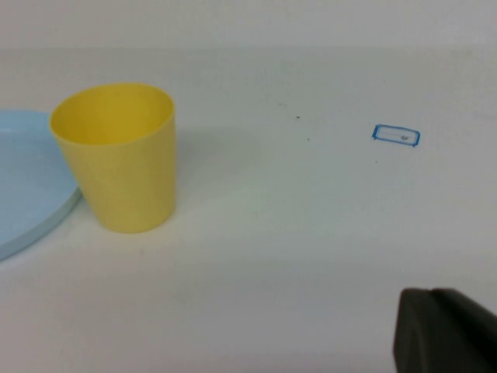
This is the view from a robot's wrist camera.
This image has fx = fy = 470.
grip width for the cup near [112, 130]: 2.6 inches
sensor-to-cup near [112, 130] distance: 13.3 inches
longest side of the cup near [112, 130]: 4.0 inches
